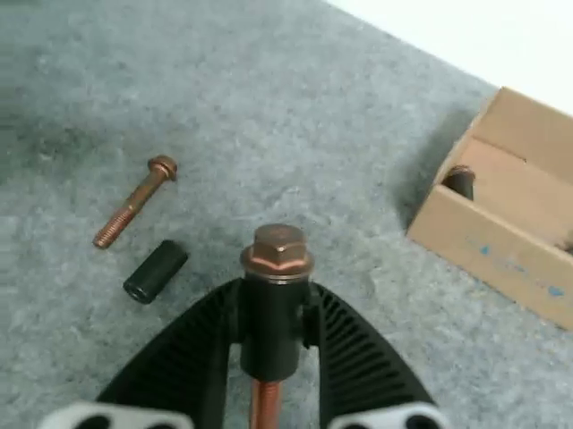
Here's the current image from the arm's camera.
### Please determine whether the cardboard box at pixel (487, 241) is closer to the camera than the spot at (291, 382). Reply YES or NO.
NO

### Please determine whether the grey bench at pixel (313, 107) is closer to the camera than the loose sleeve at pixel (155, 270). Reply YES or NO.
NO

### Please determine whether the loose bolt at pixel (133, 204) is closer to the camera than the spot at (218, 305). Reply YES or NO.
NO

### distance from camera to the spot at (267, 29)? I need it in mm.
Estimated at 431 mm.

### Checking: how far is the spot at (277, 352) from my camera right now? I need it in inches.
Depth: 4.5 in.

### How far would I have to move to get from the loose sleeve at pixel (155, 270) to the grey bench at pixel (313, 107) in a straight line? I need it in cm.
My estimate is 20.6 cm.

